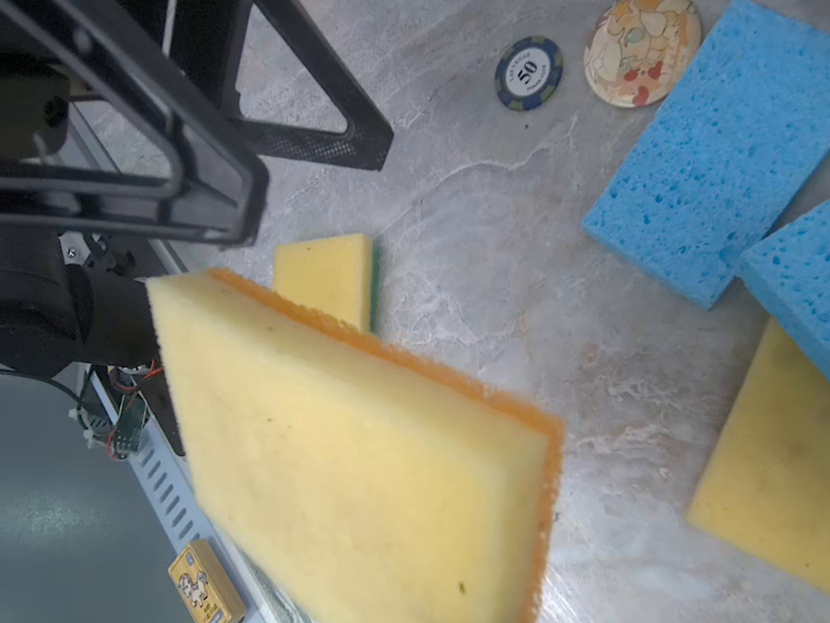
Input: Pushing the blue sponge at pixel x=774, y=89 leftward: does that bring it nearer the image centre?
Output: Yes
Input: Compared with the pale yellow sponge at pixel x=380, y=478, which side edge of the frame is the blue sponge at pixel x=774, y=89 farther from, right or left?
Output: Left
